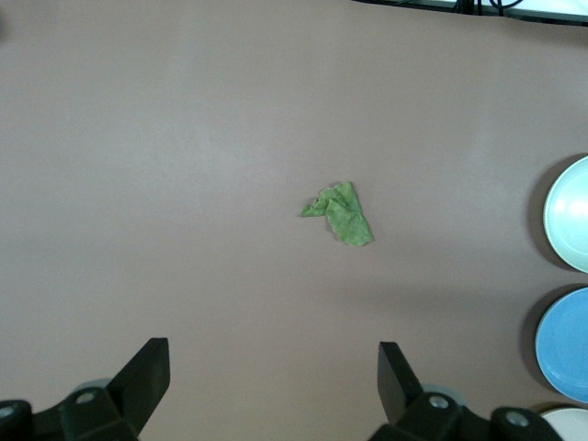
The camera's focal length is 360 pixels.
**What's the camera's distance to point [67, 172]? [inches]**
~24.5 in

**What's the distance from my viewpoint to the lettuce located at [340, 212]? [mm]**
~592 mm

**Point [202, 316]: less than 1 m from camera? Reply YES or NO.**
YES

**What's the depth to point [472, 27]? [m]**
~0.577 m

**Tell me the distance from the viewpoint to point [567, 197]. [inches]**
~22.7 in

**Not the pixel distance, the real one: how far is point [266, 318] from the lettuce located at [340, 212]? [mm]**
~224 mm

